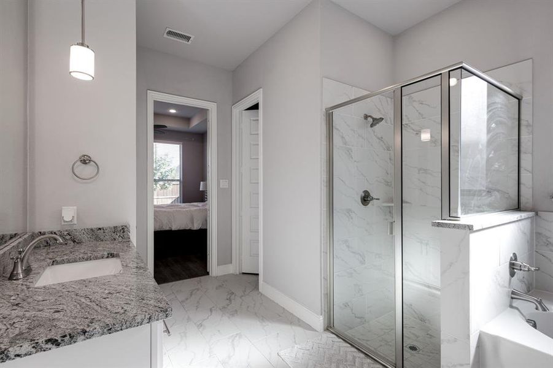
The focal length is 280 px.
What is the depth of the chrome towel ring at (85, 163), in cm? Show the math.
Endpoints: (71, 167), (99, 167)
Physical size ≈ 18.2 cm
Apparent size = 99 − 71 = 28 px
Distance from the camera = focal length × physical size / apparent size = 280 × 18.2 / 28 = 182.0 cm
